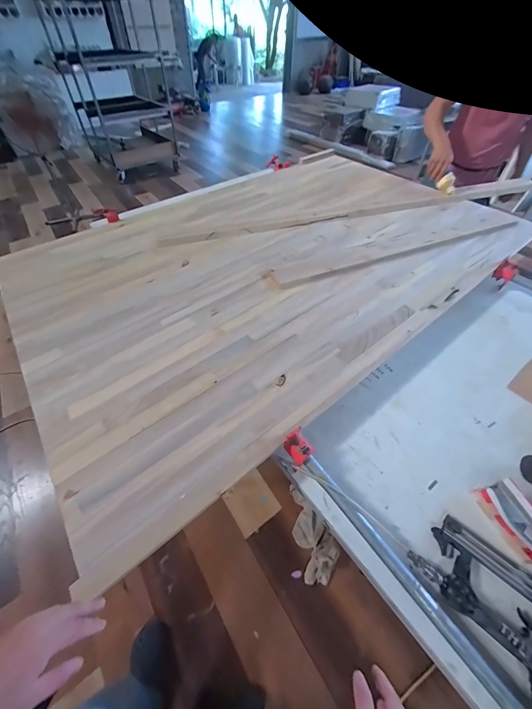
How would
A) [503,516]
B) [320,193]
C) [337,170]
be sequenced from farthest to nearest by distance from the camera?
[337,170]
[320,193]
[503,516]

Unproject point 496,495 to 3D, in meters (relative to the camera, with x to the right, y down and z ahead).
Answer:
(0.451, 0.273, 0.592)

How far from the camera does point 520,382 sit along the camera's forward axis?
801 mm

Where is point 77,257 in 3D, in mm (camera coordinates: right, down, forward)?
(-692, -360, 952)

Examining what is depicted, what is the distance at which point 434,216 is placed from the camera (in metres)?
1.161

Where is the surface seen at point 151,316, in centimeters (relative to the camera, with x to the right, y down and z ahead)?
(-34.8, -11.9, 80.7)

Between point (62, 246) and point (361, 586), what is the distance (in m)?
1.695

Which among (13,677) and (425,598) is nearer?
(13,677)

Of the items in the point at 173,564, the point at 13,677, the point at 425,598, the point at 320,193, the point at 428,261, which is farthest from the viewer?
the point at 320,193

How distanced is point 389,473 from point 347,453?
96 mm

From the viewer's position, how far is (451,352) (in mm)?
864

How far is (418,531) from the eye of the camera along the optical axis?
0.597 metres

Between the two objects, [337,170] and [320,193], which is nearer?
[320,193]

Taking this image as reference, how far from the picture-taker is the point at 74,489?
53.9 cm

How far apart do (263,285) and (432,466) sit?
2.182 feet

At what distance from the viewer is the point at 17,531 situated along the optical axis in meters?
1.145

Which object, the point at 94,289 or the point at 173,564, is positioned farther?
the point at 173,564

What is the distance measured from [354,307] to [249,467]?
55.2 centimetres

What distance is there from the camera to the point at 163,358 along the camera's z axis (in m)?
0.727

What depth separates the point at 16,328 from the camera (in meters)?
0.776

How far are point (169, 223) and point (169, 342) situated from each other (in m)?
0.685

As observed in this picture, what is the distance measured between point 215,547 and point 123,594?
352 millimetres

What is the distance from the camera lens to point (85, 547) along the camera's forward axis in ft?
1.612
